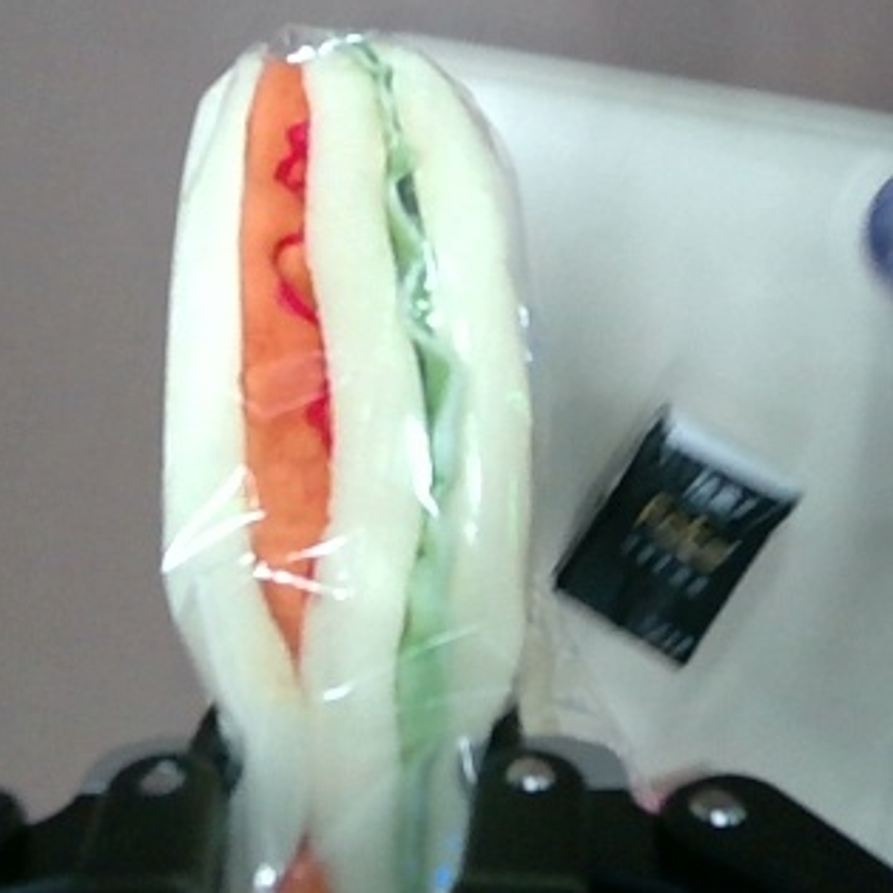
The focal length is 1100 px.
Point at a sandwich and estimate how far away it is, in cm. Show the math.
Position in the image: (345, 331)
Edge pixels: (166, 511), (527, 511)
Span in pixels = 527 − 166 = 361 px
Real span ≈ 4.7 cm
Depth = focal length × real span ÷ span in pixels = 1100 × 4.7 ÷ 361 = 14.3 cm
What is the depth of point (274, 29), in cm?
39.6
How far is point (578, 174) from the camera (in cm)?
38.7
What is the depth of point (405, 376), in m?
0.144
